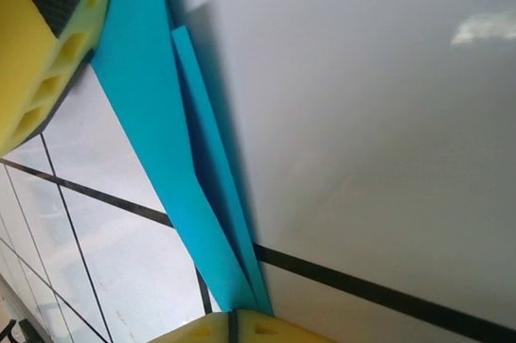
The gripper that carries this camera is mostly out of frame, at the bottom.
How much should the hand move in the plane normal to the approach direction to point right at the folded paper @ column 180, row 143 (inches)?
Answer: left by 0.5 inches, up by 1.8 inches
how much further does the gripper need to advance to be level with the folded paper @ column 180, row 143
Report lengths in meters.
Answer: 0.011 meters
